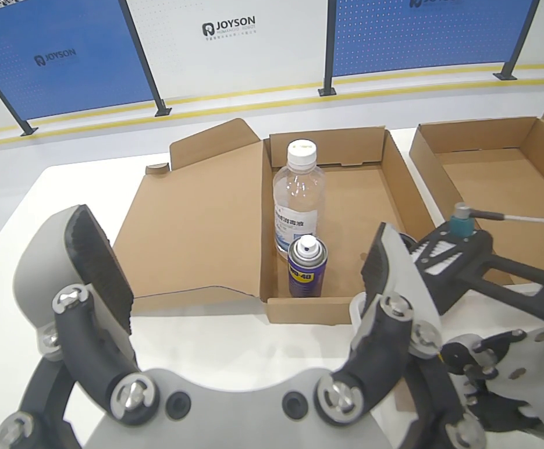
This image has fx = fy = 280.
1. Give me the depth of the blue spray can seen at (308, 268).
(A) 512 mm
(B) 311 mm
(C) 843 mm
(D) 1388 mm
(B)
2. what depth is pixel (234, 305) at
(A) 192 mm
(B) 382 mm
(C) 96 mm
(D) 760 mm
(B)
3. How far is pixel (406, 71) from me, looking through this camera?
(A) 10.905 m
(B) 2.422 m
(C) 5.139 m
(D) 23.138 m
(B)
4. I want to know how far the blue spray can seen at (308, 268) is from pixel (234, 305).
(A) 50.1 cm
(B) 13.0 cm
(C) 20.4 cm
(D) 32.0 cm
(B)
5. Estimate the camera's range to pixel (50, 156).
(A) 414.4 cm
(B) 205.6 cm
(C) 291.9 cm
(B)
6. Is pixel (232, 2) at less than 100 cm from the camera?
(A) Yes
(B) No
(B)
